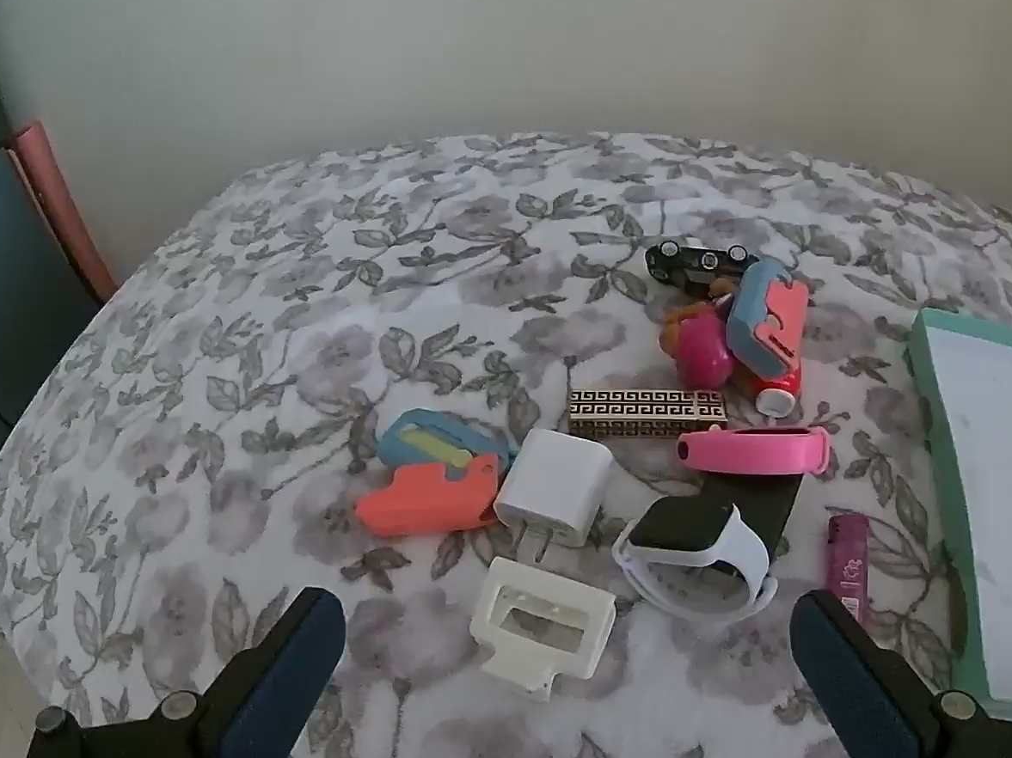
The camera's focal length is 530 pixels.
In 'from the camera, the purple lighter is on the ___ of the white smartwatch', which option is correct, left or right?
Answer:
Right.
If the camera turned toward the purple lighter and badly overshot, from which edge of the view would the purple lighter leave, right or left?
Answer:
Left.
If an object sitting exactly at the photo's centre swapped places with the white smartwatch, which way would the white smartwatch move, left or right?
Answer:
Left.
